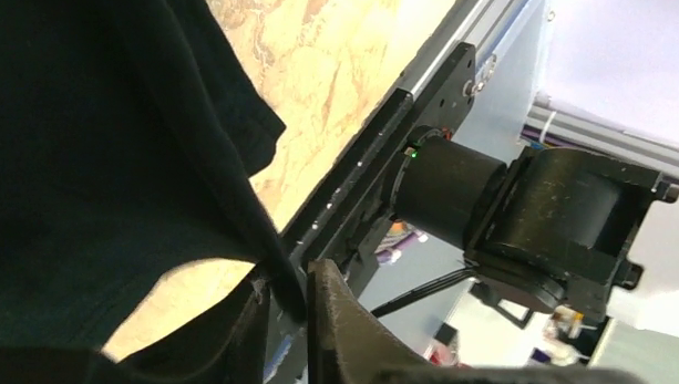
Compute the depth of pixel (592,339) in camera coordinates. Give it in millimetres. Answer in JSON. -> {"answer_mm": 2513}
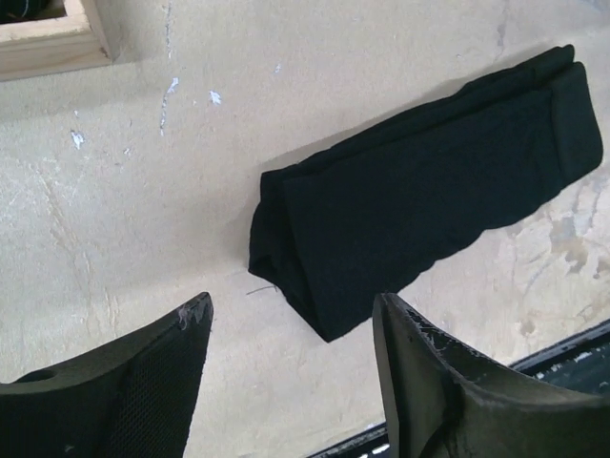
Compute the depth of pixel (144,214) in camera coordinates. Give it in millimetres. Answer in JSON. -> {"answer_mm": 220}
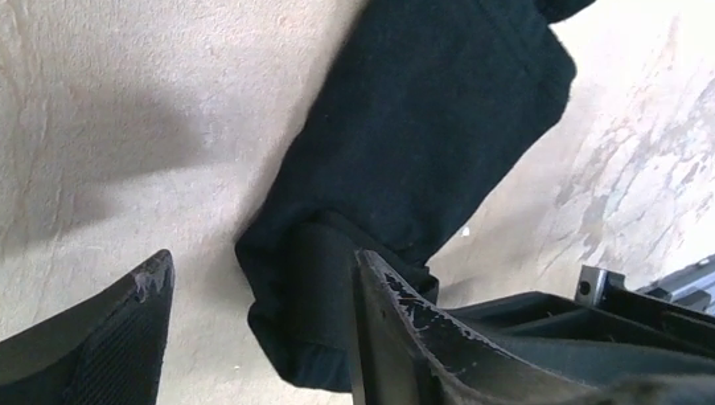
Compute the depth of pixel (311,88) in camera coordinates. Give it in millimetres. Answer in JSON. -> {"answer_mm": 183}
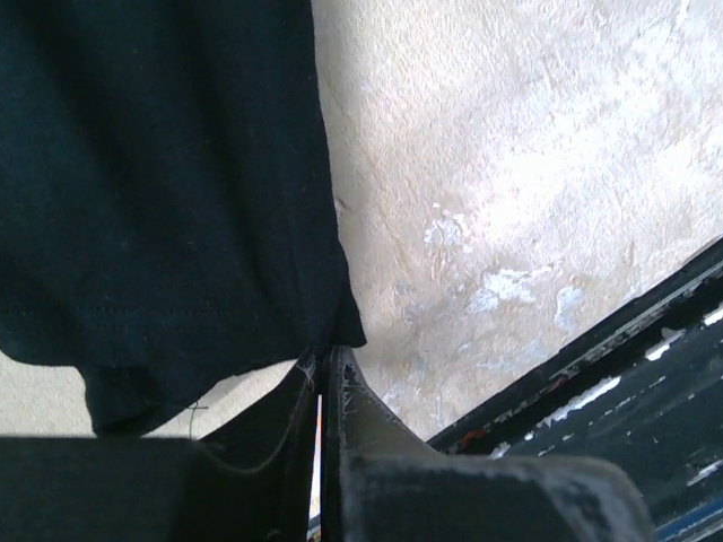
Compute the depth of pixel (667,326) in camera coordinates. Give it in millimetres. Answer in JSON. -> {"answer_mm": 145}
